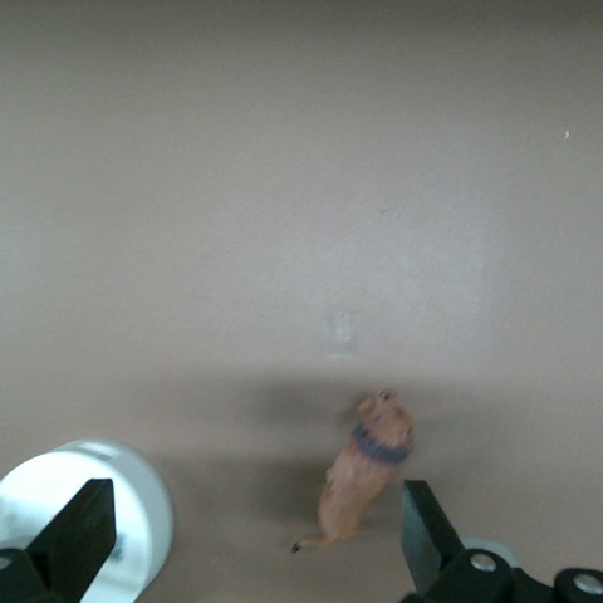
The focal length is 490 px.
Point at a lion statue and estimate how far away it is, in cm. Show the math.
Location: (369, 484)
Opposite edges: (333, 463), (383, 487)
Size in the image = sqrt((383 - 333)^2 + (487 - 463)^2) = 55 px
Physical size: about 3.2 cm
Depth = focal length * physical size / size in the image = 490 * 3.2 / 55 = 28.5 cm
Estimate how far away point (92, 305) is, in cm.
34.8
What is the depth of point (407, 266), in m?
0.319
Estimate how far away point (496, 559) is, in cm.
10.3
